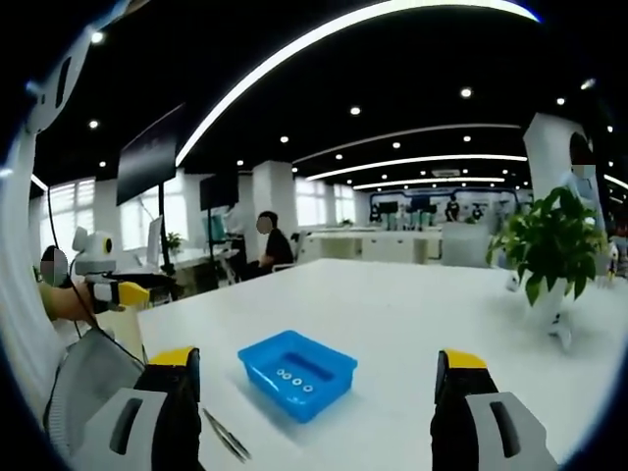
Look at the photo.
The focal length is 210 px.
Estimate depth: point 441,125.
I'd estimate 2.56 m.
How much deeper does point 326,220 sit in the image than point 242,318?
5.01 m.
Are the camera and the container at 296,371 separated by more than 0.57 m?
no
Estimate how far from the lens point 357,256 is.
That's 4.11 m.
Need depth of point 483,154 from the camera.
Around 3.05 m.
